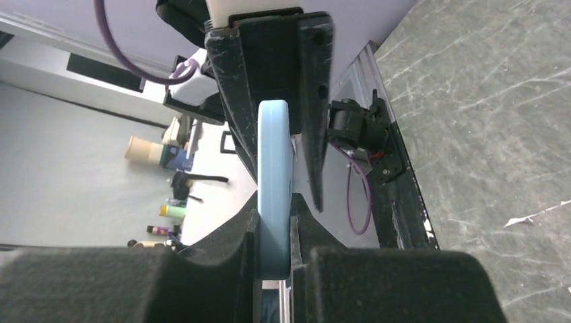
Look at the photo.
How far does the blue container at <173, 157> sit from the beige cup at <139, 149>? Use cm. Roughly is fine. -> 33
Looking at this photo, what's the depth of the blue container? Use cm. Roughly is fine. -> 295
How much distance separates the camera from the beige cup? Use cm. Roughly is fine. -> 288
